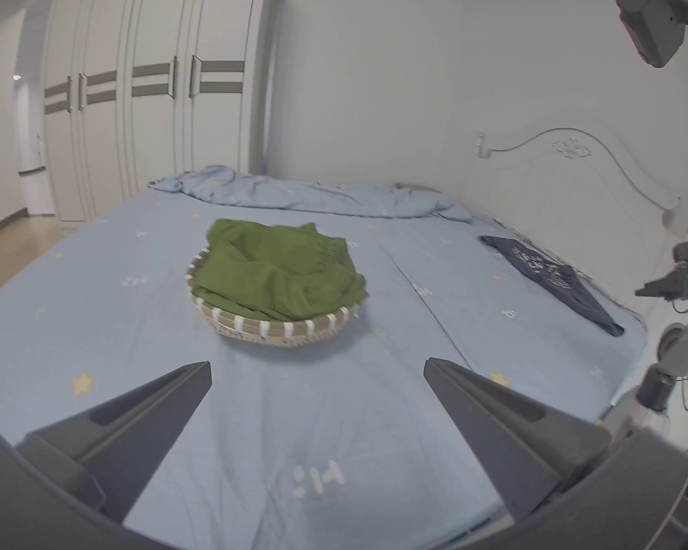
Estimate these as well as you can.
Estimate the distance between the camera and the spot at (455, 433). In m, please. 0.26 m
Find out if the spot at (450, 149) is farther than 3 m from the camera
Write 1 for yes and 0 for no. 0
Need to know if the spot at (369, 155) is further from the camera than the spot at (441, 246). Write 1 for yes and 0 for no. 1
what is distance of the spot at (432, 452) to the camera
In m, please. 0.24 m
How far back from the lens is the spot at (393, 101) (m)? 1.61 m
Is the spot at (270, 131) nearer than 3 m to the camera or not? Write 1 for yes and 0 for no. 1
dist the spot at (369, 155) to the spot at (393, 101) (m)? 0.51 m
